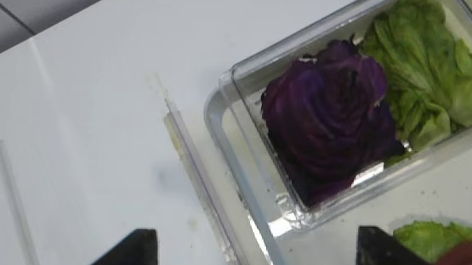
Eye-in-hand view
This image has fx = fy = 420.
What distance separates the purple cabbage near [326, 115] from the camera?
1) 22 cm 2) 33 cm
2

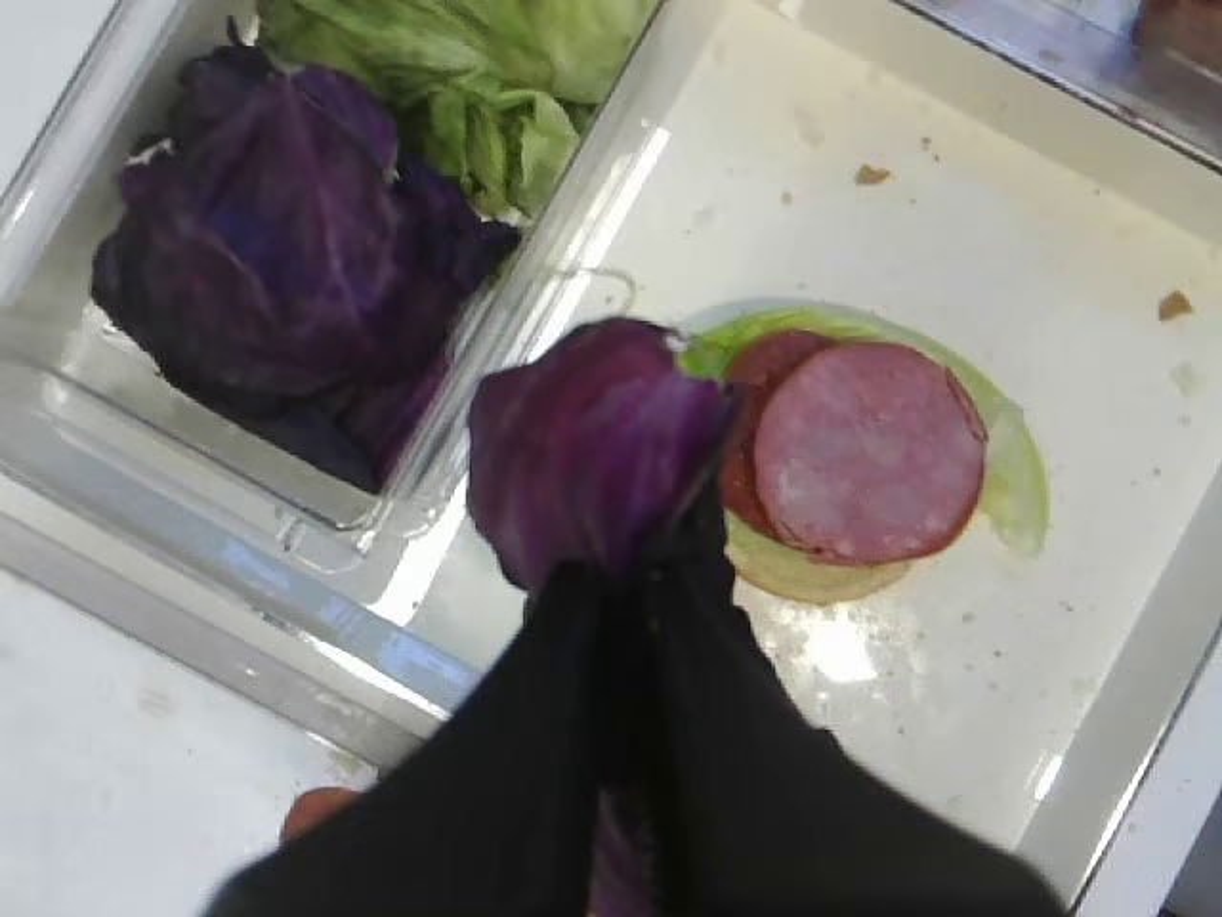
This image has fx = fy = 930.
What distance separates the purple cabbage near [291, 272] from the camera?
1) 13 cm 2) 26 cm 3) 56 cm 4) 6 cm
2

